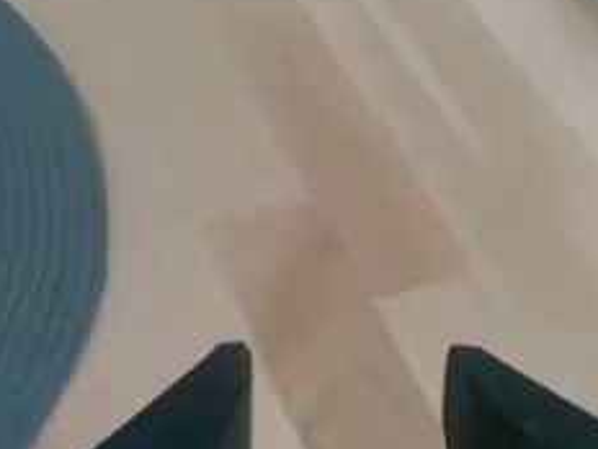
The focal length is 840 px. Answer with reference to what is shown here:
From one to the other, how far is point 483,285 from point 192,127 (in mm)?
127

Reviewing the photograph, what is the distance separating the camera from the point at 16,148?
0.30m

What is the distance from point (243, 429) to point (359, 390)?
7.41 inches

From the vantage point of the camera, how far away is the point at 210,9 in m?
0.38

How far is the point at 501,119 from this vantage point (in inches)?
15.00

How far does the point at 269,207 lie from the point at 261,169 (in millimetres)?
20

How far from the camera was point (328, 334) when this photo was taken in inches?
11.20

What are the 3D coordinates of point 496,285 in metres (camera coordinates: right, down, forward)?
(0.074, 0.023, 0.318)

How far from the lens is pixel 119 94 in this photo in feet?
1.09

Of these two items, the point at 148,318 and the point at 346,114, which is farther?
the point at 346,114

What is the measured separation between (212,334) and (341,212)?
7.7cm

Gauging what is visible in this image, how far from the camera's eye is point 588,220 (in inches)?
13.87

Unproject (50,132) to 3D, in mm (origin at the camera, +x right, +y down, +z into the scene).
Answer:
(-92, -34, 310)

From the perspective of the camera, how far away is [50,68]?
33.2 cm

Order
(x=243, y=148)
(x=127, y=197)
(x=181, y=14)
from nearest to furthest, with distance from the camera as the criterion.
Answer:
1. (x=127, y=197)
2. (x=243, y=148)
3. (x=181, y=14)

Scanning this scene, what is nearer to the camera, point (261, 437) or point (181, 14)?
point (261, 437)

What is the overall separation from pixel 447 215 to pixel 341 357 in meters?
0.08

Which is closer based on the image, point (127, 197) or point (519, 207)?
point (127, 197)

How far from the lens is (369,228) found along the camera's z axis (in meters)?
0.32

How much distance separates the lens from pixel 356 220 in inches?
12.63

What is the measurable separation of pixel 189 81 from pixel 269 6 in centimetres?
6.9

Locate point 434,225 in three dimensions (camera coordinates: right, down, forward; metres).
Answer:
(0.052, 0.001, 0.329)

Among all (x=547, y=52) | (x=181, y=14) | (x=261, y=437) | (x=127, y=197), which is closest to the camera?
(x=261, y=437)
